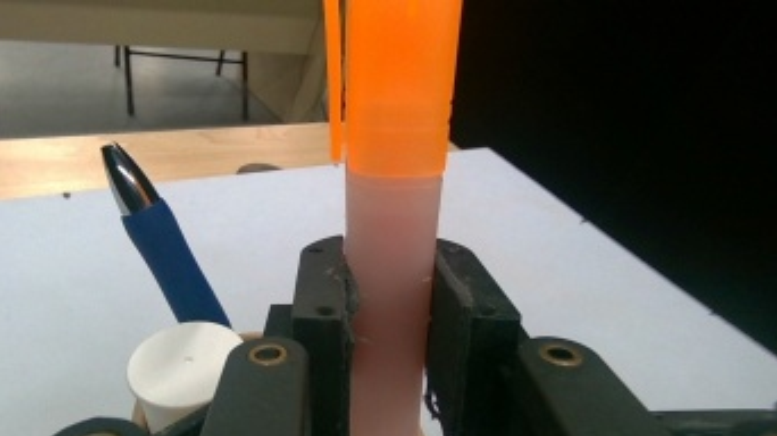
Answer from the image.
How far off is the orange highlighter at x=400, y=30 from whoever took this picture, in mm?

About 77 mm.

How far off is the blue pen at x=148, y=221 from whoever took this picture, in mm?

About 116 mm.

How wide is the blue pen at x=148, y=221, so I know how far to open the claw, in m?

About 0.010 m.

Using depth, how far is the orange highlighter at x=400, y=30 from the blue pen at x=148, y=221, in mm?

About 71 mm.

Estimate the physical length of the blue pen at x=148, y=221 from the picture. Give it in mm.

About 49 mm.

